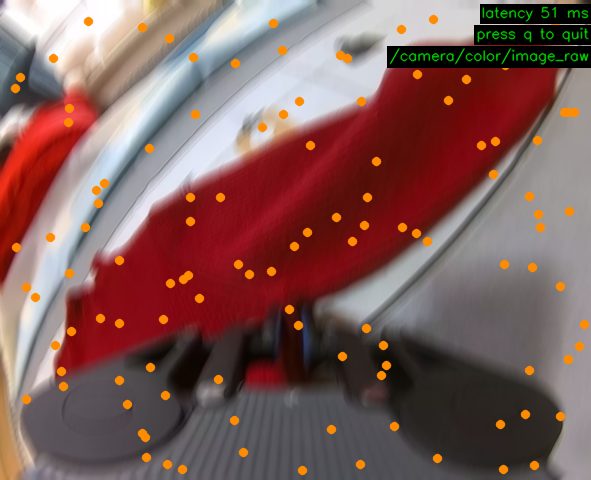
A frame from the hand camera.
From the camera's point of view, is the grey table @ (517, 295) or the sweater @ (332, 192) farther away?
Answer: sweater
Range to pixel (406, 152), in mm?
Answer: 169
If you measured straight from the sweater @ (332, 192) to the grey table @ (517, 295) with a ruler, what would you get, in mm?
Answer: 137
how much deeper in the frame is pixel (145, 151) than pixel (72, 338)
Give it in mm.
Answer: 105
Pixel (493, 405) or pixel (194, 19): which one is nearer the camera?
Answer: pixel (493, 405)
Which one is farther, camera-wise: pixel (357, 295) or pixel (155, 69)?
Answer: pixel (155, 69)
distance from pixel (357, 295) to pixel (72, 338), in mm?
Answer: 409
